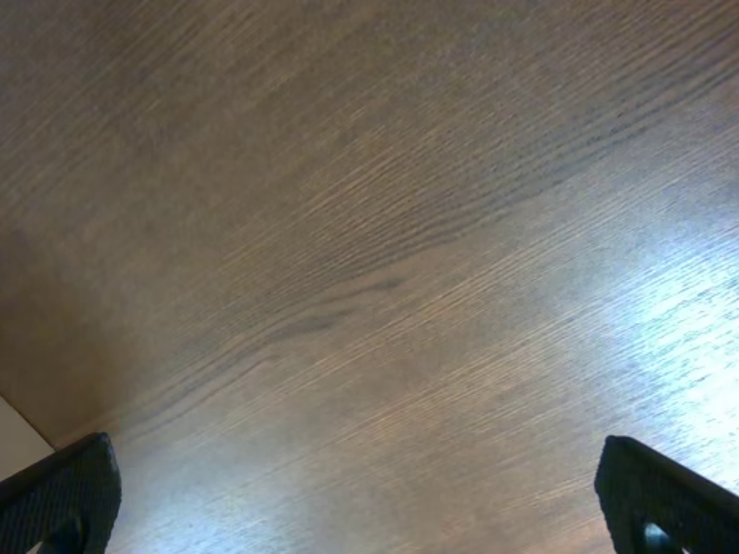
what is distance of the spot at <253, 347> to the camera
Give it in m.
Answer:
About 0.333 m from the camera.
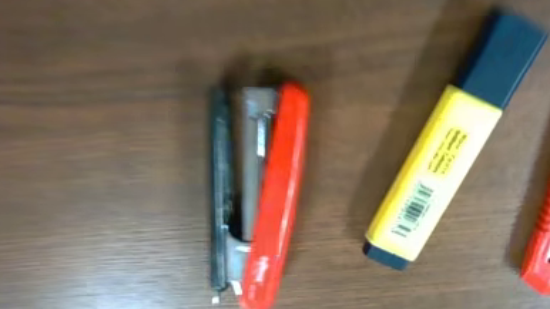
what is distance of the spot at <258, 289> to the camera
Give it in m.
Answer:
About 0.201 m from the camera.
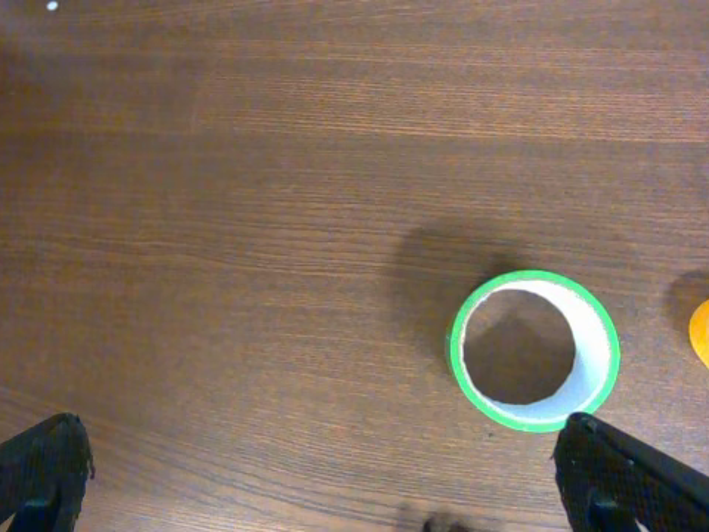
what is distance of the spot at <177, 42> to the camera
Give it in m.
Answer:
About 0.387 m from the camera.
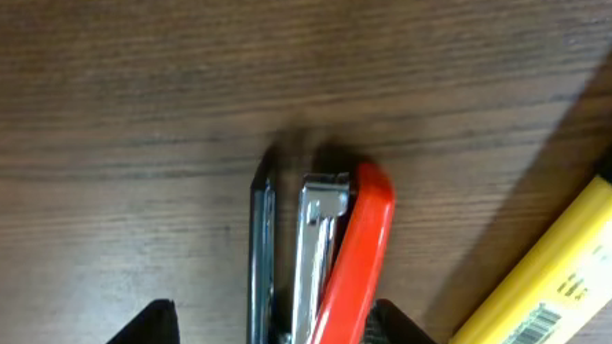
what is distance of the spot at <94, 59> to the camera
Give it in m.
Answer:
About 0.127 m from the camera.
